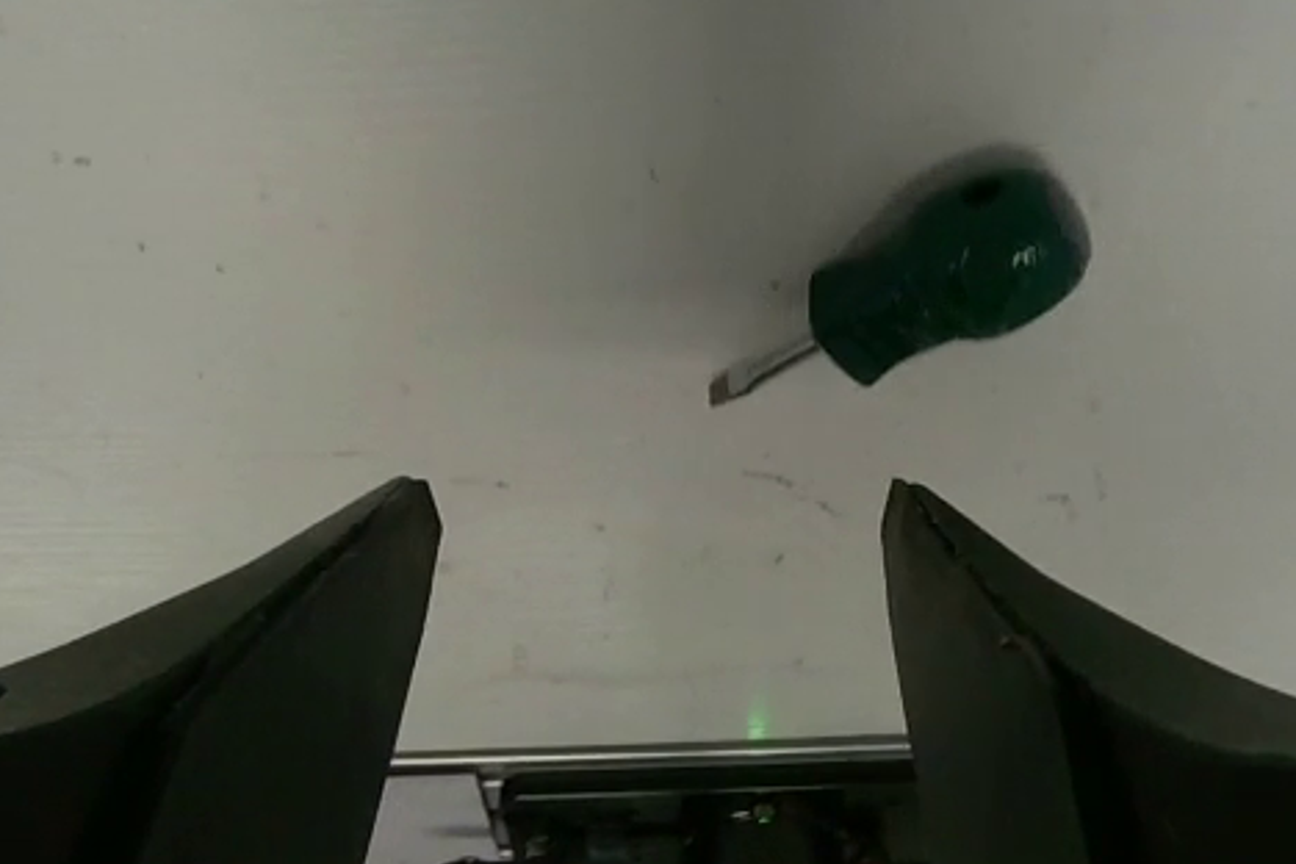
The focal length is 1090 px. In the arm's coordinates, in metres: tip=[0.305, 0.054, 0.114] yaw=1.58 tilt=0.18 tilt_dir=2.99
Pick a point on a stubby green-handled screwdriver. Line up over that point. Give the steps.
Stubby green-handled screwdriver: at (984, 250)
Going straight down, the gripper lands at: (662, 134)
Offset right in the picture ≈ 0.065 m
Offset up in the picture ≈ -0.014 m
Picture right, in the arm's axes = (cos(yaw), sin(yaw)) = (cos(1.58), sin(1.58)) = (-0.009, 1.000)
Picture up, in the arm's axes = (-sin(yaw), cos(yaw)) = (-1.000, -0.009)
Move = offset right × picture right + offset up × picture up = 0.065 × (-0.009, 1.000) + (-0.014) × (-1.000, -0.009) = (0.013, 0.065) m
Goal = tip + move = (0.305, 0.054) + (0.013, 0.065) = (0.318, 0.119) m
Length of the move = √(0.013² + 0.065²) = 0.066 m
Lined up before moving (within 0.02 m)? 0.066 ≥ 0.02, so no
